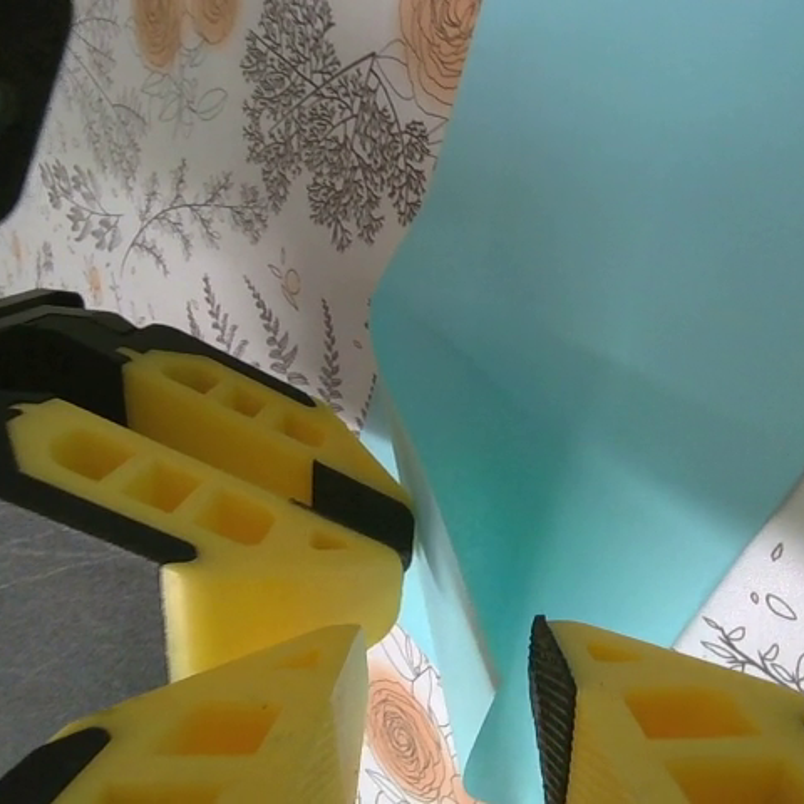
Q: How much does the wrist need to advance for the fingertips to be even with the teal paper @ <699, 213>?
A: around 3.9 centimeters
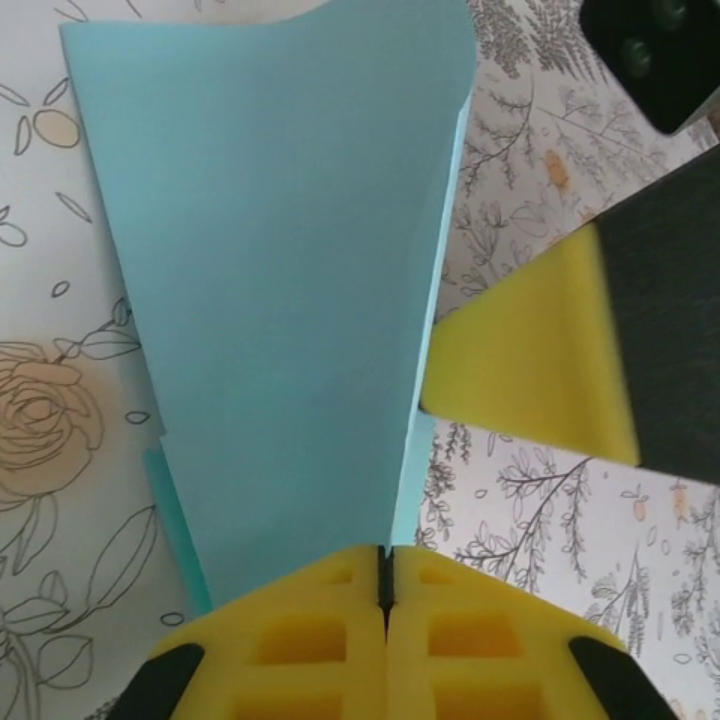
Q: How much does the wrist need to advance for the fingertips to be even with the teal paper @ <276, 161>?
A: around 8.1 centimeters
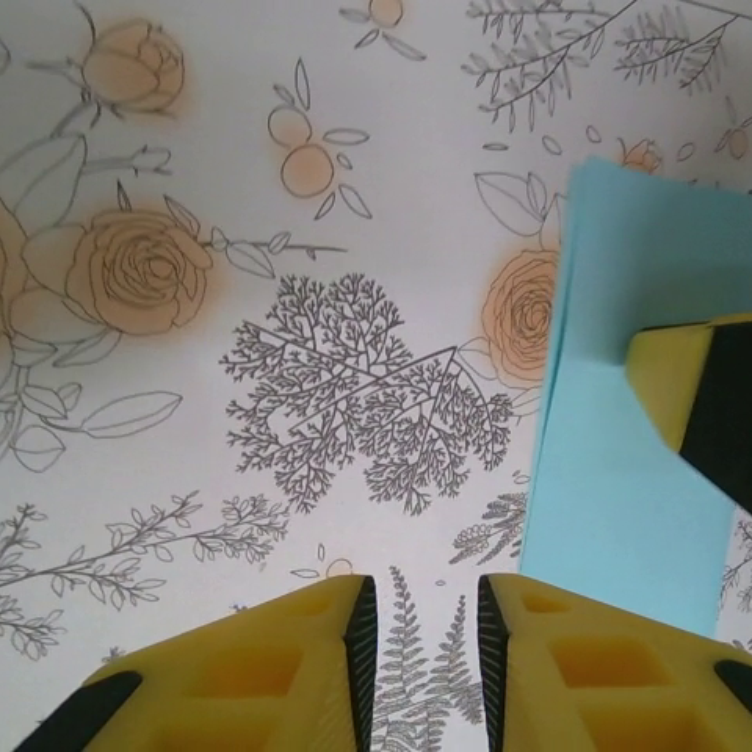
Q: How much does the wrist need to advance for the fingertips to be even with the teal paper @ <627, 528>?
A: around 10.1 centimeters
